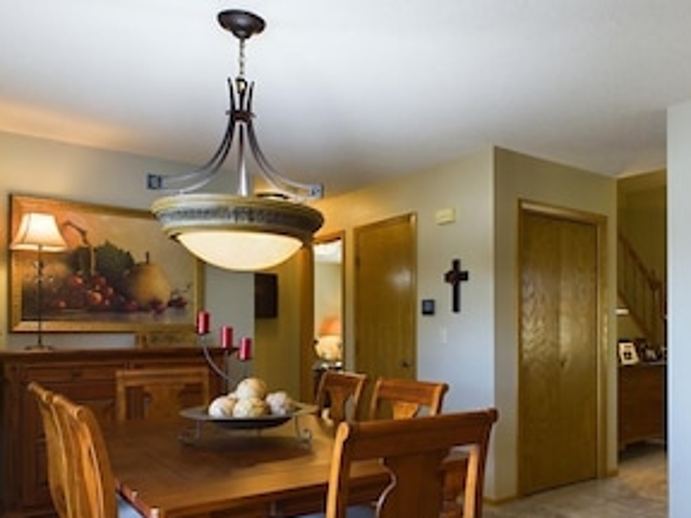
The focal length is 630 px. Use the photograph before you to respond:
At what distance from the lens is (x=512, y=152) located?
4.20 meters

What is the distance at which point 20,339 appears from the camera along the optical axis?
432 cm

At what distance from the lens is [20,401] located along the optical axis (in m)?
3.84

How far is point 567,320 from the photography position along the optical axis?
14.6 feet

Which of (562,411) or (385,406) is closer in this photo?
(385,406)

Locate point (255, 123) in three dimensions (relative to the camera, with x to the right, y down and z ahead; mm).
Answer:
(-479, -786, 3966)

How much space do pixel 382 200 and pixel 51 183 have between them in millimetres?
2308

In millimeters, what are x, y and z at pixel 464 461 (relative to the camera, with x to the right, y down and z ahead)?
(377, 628, 1858)

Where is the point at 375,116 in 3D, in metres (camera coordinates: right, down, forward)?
(0.21, -0.80, 3.68)

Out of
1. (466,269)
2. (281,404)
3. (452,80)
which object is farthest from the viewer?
(466,269)

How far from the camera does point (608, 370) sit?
4614mm

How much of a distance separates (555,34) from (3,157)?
341 centimetres

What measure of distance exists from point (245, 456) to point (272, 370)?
14.7 ft

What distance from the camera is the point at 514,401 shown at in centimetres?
408

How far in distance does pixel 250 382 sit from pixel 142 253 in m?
2.36

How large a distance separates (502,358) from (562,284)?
0.83 meters

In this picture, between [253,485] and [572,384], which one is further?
[572,384]

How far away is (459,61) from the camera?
2885 millimetres

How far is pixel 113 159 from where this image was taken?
4.67m

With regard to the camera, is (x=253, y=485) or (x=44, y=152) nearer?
(x=253, y=485)

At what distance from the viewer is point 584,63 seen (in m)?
2.81

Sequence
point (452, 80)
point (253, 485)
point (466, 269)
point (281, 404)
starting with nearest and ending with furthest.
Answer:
point (253, 485) < point (281, 404) < point (452, 80) < point (466, 269)

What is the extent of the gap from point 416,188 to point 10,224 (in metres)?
2.66
